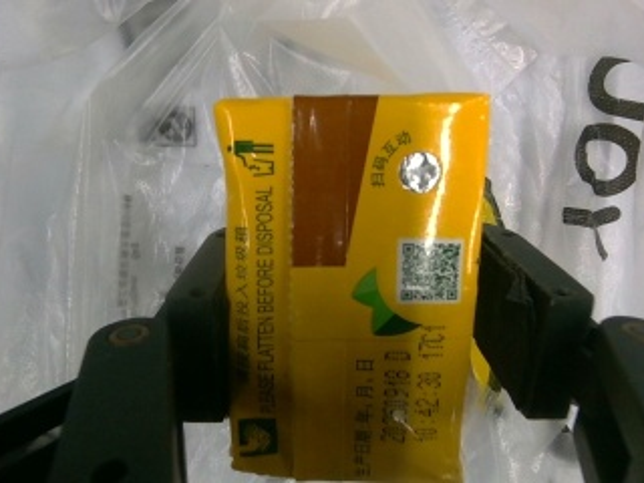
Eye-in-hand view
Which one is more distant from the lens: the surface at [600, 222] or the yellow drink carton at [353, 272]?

the surface at [600, 222]

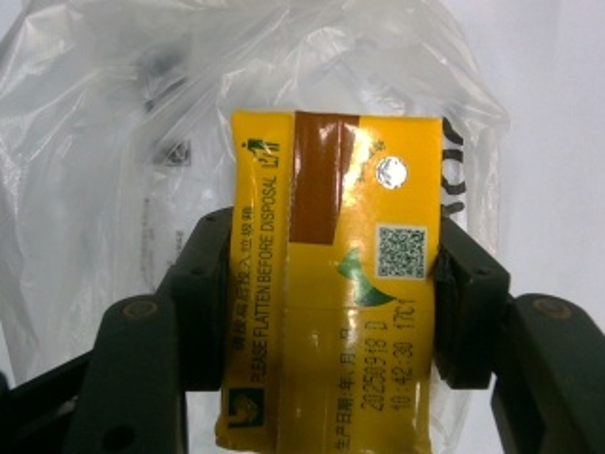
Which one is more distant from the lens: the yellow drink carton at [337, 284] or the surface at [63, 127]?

the surface at [63, 127]

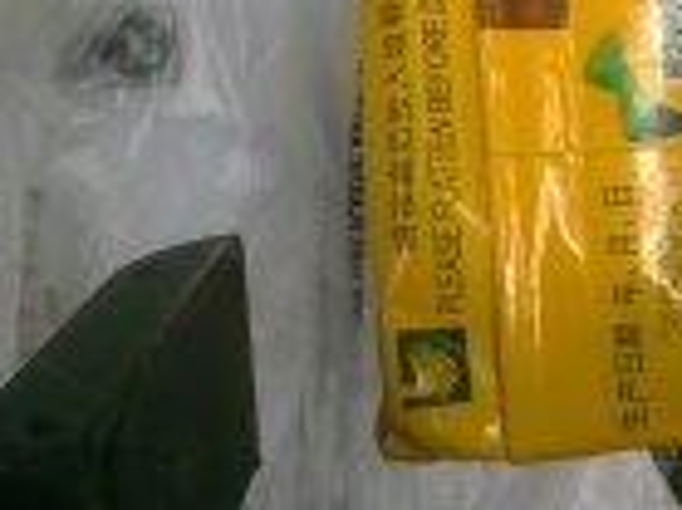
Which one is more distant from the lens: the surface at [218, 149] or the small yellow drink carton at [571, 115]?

the surface at [218, 149]

